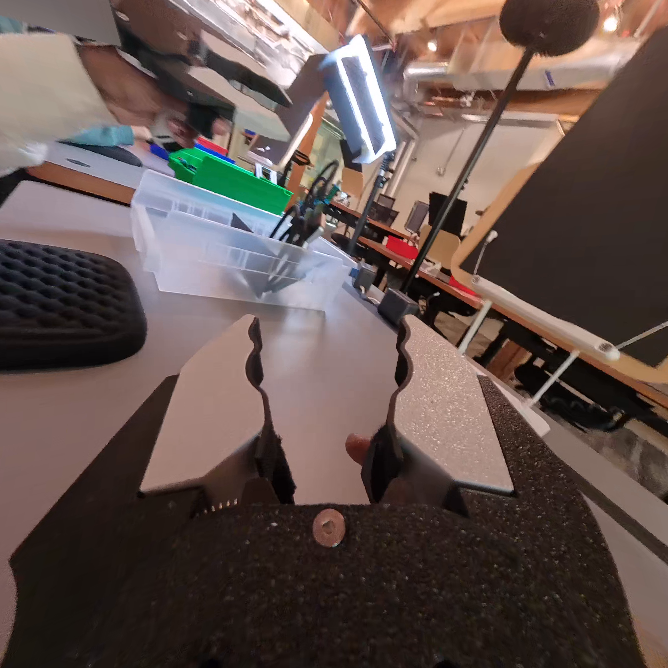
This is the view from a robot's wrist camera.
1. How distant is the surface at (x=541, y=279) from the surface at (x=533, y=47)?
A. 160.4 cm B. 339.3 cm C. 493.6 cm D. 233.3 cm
A. 160.4 cm
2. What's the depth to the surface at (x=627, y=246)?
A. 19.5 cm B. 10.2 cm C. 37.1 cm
C. 37.1 cm
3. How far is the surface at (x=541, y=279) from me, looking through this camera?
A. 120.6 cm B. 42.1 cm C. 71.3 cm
B. 42.1 cm
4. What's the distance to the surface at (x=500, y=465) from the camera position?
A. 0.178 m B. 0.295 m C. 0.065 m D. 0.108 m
C. 0.065 m
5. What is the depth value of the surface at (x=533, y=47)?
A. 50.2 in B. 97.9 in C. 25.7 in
A. 50.2 in
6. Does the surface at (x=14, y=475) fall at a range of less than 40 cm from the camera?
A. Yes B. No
A. Yes
